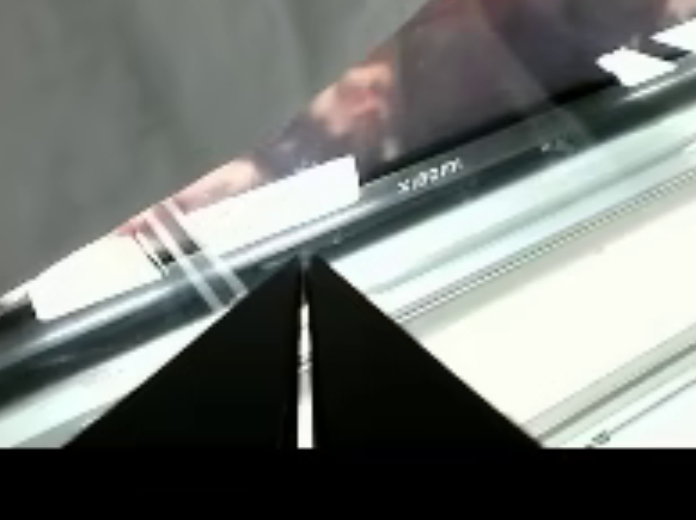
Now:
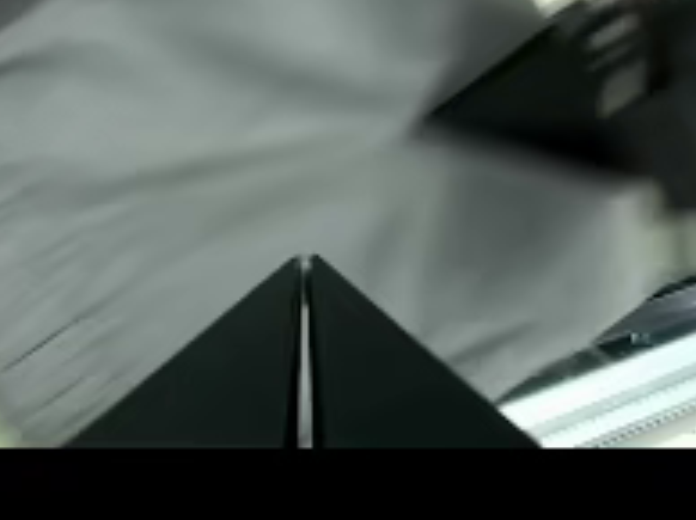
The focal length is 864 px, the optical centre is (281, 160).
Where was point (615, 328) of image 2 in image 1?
[532, 138]
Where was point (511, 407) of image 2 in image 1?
[399, 240]
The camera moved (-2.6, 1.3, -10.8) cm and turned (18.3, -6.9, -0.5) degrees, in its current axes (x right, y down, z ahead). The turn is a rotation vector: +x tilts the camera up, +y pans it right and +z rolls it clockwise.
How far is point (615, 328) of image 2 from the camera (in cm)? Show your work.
Match in image 1: (532, 138)
Lens distortion: small
Without the rotation = (532, 138) rotated by (-18.3, 6.9, 0.5) degrees = (664, 430)
Parallax in y = 430 − 328 = 102 px
Pixels from centre = 430 − 160 = 270 px
Depth = (focal length × move down − pixels from centre × move ahead) / parallax = (864 × 1.3 − 270 × (-10.8)) / 102 = (1123.2 − (-2916)) / 102 = 4039.2 / 102 = 39.6 cm
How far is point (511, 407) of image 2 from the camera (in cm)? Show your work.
Match in image 1: (399, 240)
Lens distortion: small
Without the rotation = (399, 240) rotated by (-18.3, 6.9, 0.5) degrees = (522, 545)
Parallax in y = 545 − 407 = 138 px
Pixels from centre = 545 − 160 = 385 px
Depth = (focal length × move down − pixels from centre × move ahead) / parallax = (864 × 1.3 − 385 × (-10.8)) / 138 = (1123.2 − (-4158)) / 138 = 5281.2 / 138 = 38.3 cm
